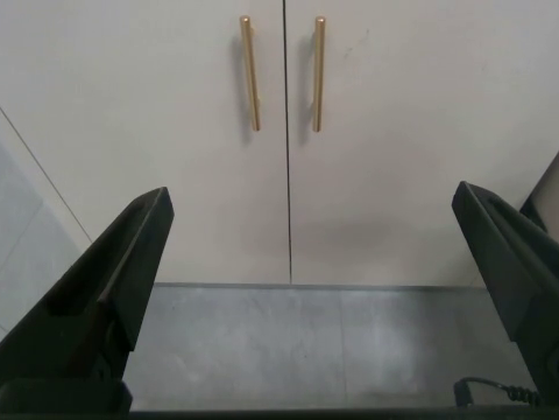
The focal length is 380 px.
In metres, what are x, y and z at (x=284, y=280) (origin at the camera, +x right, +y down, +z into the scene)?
(0.011, 0.150, 0.815)

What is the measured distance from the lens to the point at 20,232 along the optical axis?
0.59 m

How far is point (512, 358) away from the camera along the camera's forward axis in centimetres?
80.9

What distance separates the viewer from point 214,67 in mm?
453

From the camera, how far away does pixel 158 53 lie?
1.448 feet

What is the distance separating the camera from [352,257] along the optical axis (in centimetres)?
75.4

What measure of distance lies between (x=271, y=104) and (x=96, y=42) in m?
0.21

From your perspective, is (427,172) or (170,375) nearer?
(427,172)

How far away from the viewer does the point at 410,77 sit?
46.2 centimetres

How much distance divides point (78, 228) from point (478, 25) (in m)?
0.67

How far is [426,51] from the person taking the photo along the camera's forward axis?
0.44 m

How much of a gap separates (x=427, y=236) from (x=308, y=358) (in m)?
0.36

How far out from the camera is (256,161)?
1.852 feet

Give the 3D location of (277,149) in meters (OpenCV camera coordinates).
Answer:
(-0.003, -0.086, 0.549)

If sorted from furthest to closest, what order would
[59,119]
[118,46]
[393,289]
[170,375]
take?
[393,289] > [170,375] > [59,119] > [118,46]

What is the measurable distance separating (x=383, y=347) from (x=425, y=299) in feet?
0.56

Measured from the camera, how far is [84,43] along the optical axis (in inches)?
17.06

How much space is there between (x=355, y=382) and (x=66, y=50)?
0.75 metres

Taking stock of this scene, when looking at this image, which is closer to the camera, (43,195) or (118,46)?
(118,46)

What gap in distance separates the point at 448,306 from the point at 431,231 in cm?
30.5

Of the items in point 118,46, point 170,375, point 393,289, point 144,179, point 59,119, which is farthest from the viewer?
point 393,289

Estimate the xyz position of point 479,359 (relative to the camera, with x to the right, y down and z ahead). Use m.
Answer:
(0.431, 0.324, 0.810)

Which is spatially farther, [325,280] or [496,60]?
[325,280]
